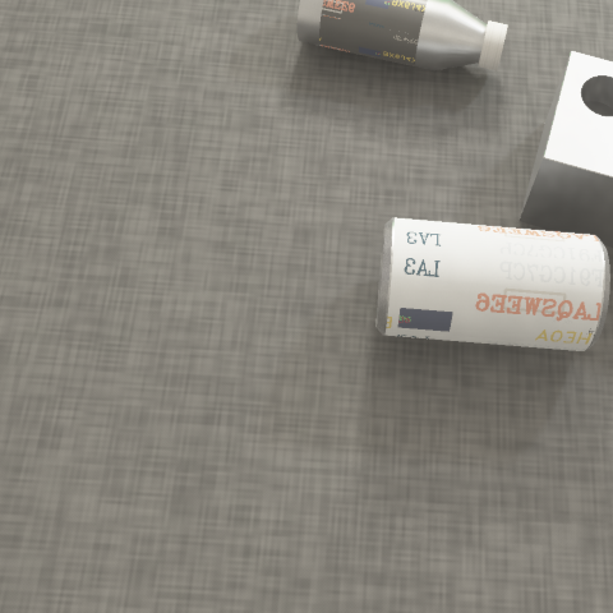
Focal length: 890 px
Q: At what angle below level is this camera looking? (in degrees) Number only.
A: 64
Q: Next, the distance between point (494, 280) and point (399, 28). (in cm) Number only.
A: 20.0
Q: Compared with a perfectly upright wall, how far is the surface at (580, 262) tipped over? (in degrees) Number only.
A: 88
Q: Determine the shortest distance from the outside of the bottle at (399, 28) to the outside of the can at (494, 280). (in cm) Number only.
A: 13.3
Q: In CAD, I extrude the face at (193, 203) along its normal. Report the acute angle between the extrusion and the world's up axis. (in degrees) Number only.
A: 0
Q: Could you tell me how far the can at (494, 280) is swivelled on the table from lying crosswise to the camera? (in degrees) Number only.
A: 6
